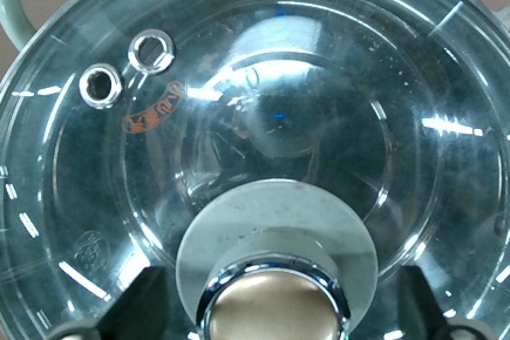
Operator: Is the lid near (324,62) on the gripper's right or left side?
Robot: right
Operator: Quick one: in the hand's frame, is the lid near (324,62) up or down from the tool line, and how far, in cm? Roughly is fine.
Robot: up 8
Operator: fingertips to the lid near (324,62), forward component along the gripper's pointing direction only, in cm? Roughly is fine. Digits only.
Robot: 3
